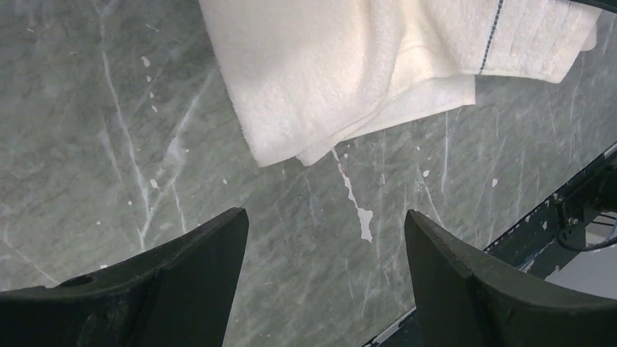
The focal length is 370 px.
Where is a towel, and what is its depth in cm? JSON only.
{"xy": [354, 47], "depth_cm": 28.0}
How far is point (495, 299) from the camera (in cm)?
6.4
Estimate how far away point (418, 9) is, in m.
0.298
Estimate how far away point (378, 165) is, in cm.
34.2
